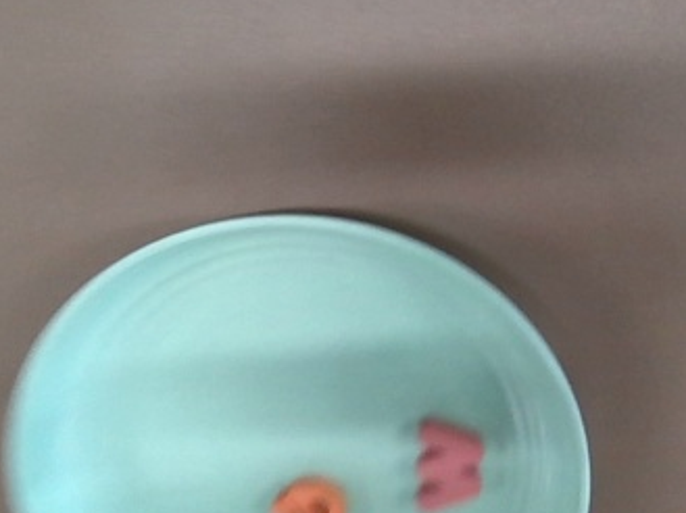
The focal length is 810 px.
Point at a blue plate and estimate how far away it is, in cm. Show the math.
Location: (249, 355)
Endpoints: (7, 468), (586, 468)
Size in pixels = 586 - 7 = 579 px
True size: about 19.8 cm
Distance = focal length * true size / size in pixels = 810 * 19.8 / 579 = 27.7 cm
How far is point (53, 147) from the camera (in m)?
0.27
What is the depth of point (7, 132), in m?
0.26
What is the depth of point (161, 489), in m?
0.30
